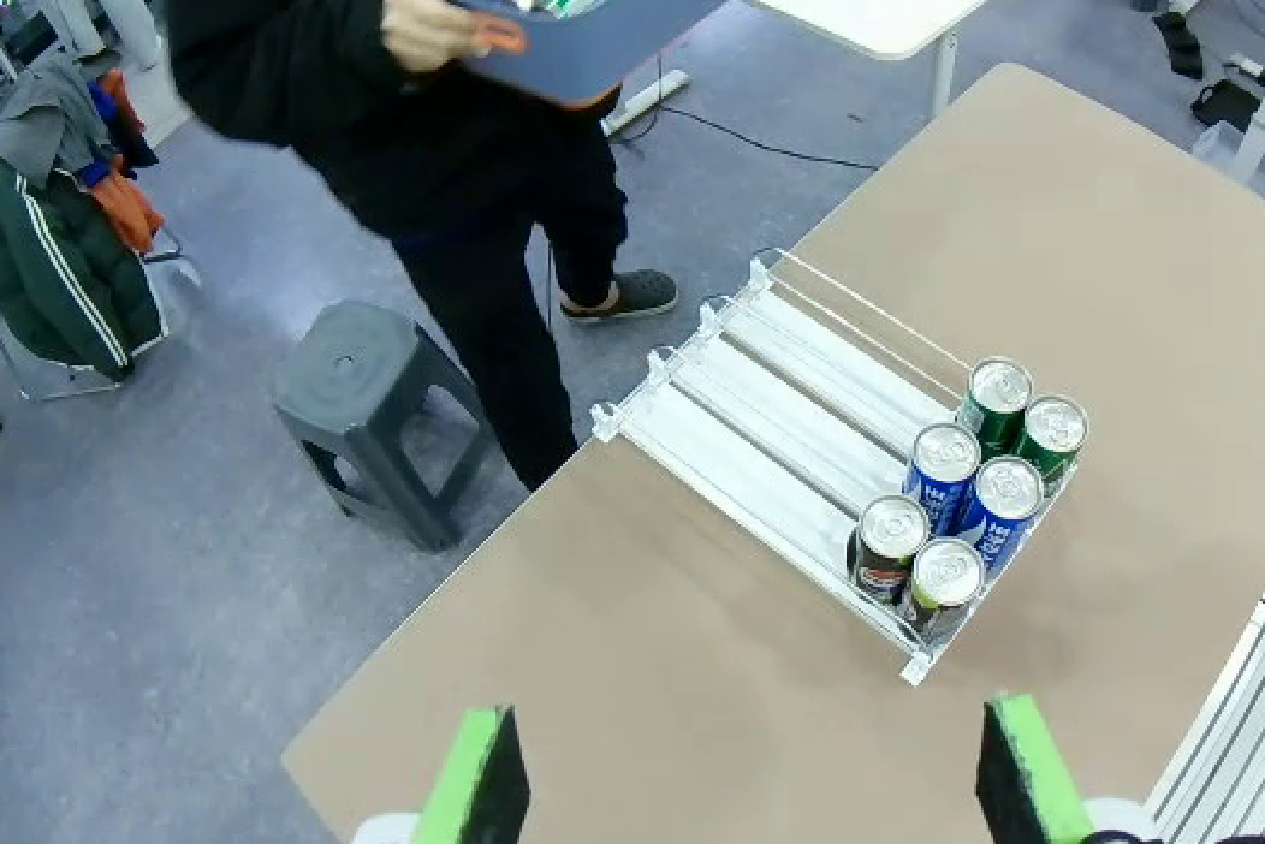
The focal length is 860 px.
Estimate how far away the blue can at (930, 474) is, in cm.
65.2
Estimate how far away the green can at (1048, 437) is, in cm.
67.3
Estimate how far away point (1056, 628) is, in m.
0.704
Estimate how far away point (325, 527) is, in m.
1.754
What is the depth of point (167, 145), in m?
2.509
